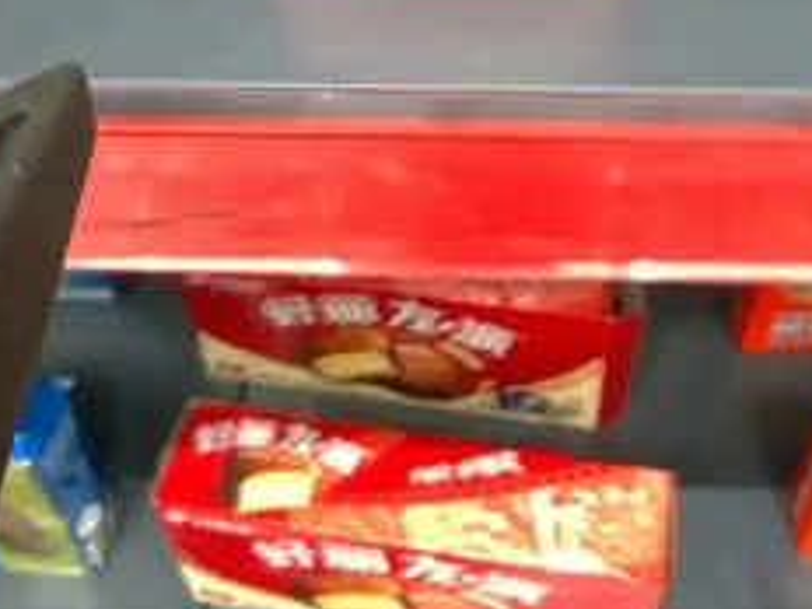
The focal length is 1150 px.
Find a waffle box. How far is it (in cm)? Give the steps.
Pixel: (488, 547)
Edge pixels: (155, 496), (667, 576)
Span in pixels = √((667 − 155)² + (576 − 496)²) = 518 px
Real span ≈ 22.9 cm
Distance from the camera = focal length × real span ÷ span in pixels = 1150 × 22.9 ÷ 518 = 50.8 cm
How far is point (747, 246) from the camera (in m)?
0.275
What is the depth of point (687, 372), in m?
0.661
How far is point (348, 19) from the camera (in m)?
0.288
